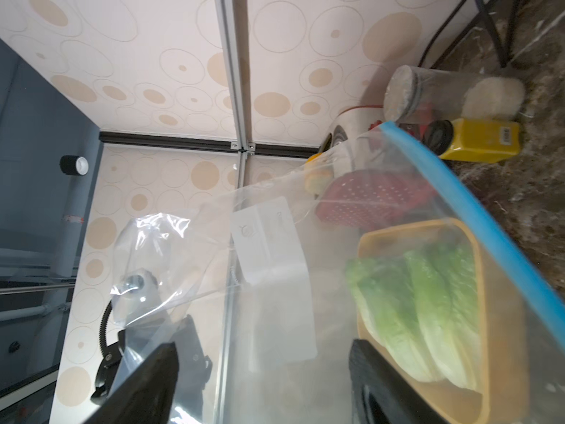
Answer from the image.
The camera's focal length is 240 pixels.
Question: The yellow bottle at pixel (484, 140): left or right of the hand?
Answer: Right.

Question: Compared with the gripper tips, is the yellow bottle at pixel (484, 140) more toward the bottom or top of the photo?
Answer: Top.

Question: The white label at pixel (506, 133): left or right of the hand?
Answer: Right.

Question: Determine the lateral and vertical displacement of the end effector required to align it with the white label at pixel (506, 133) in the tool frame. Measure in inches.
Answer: 12.3 inches right and 1.5 inches up.

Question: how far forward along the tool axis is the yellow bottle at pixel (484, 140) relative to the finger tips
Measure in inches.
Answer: Roughly 10.1 inches.

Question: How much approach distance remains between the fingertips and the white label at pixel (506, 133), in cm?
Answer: Roughly 26.3 centimetres.

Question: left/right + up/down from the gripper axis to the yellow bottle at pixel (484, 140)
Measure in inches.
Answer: 11.1 inches right and 1.2 inches up.

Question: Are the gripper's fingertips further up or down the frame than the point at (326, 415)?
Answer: Up.

